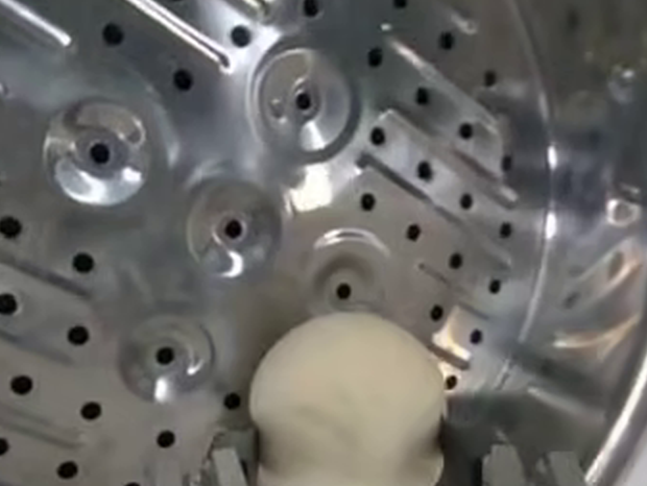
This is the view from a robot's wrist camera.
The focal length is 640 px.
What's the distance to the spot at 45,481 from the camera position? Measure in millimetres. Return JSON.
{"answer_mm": 218}

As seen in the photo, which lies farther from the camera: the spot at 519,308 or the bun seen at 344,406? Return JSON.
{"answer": "spot at 519,308"}

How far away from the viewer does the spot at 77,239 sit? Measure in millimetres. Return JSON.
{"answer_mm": 211}

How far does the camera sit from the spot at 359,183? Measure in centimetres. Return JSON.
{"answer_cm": 24}

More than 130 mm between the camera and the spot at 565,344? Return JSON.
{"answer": true}

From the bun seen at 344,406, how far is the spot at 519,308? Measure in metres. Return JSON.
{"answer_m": 0.10}

